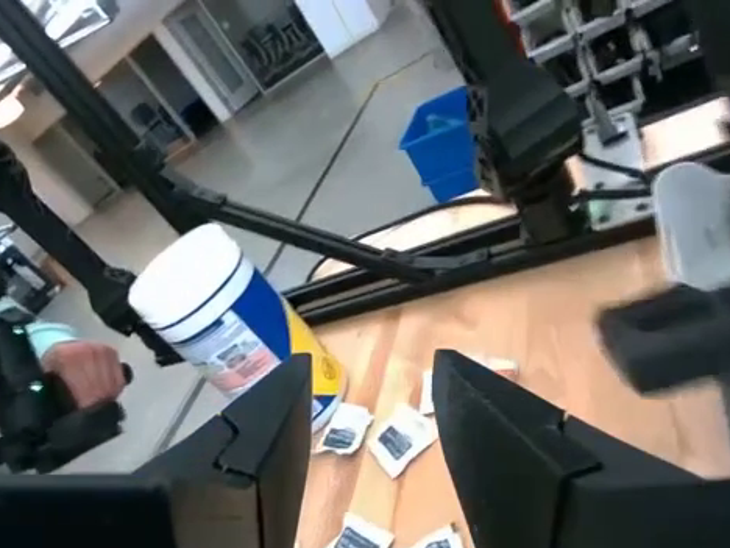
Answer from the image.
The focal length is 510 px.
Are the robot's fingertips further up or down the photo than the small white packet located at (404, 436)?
In the photo, the robot's fingertips appear further up.
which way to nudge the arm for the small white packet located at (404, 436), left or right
Right for the small white packet located at (404, 436).
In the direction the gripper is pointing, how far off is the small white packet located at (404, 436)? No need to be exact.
That'd be 0.26 meters.
